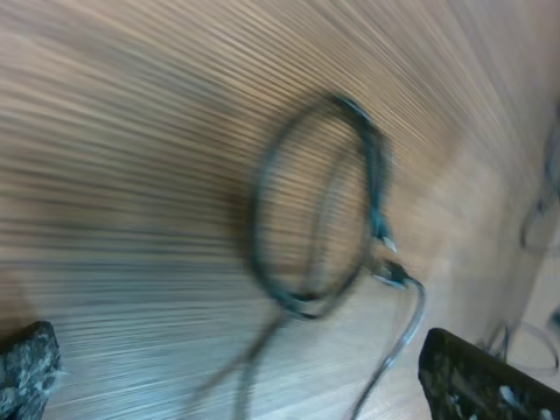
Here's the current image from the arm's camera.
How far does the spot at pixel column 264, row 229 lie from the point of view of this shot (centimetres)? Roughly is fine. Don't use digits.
Fifteen centimetres.
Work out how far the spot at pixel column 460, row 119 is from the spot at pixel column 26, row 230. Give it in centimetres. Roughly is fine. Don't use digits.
Twenty-seven centimetres.
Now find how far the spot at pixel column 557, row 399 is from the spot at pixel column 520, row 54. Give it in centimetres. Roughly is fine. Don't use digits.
Thirty-four centimetres.
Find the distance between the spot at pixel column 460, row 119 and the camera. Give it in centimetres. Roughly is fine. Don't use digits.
Twenty-seven centimetres.
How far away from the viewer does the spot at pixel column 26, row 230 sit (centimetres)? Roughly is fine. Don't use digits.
Nine centimetres.
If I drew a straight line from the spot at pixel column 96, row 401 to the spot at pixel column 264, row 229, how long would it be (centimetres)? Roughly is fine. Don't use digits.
Eight centimetres.
